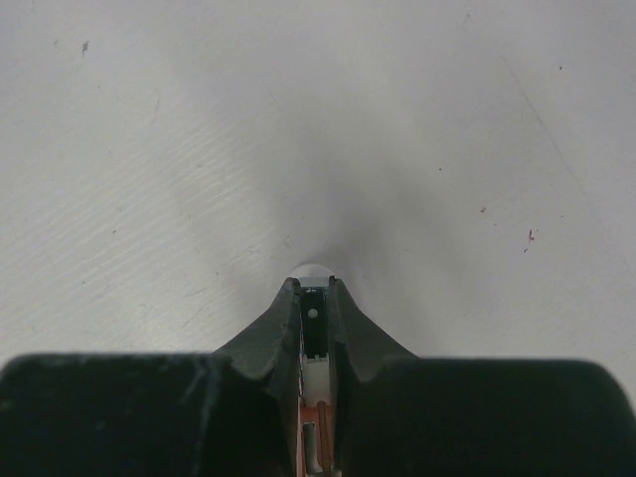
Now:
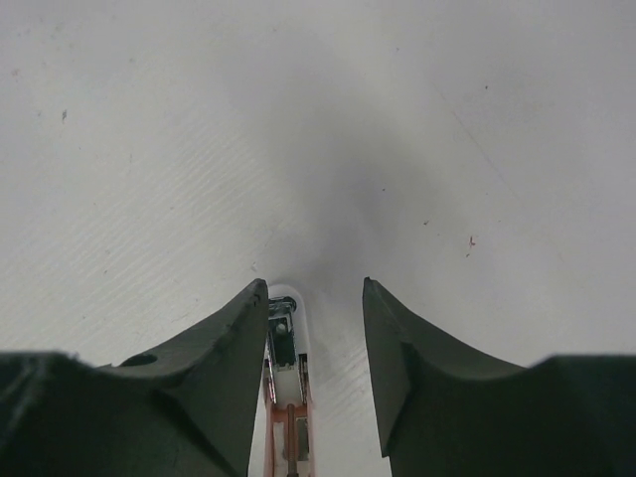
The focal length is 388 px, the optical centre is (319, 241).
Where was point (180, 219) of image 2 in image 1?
[207, 179]
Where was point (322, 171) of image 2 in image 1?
[374, 141]
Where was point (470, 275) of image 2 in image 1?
[526, 273]
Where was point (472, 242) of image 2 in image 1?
[531, 237]
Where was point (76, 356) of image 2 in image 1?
[69, 326]
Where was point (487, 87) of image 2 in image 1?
[561, 68]
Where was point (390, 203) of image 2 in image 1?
[445, 184]
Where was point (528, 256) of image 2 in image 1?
[590, 258]
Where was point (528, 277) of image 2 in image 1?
[588, 281]
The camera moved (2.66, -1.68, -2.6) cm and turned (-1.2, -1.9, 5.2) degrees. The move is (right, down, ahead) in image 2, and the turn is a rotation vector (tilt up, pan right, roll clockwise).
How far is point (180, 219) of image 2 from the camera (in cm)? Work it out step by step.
In image 1: (207, 179)
Lens distortion: small
Without the rotation = (207, 179) rotated by (1.2, 1.9, -5.2) degrees = (215, 181)
Parallax in y = 181 − 219 = -38 px
Pixels from centre = 181 − 241 = -60 px
Depth = (focal length × move down − pixels from centre × move ahead) / parallax = (388 × (-1.68) − (-60) × (-2.6)) / (-38) = (-651.84 − 156) / (-38) = -807.84 / (-38) = 21.3 cm
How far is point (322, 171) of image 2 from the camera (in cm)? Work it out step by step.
In image 1: (374, 141)
Lens distortion: small
Without the rotation = (374, 141) rotated by (1.2, 1.9, -5.2) degrees = (378, 127)
Parallax in x = 378 − 322 = 56 px
Pixels from centre = 378 − 319 = 59 px
Depth = (focal length × move right − pixels from centre × move ahead) / parallax = (388 × 2.66 − 59 × (-2.6)) / 56 = (1032.08 − (-153.4)) / 56 = 1185.48 / 56 = 21.2 cm
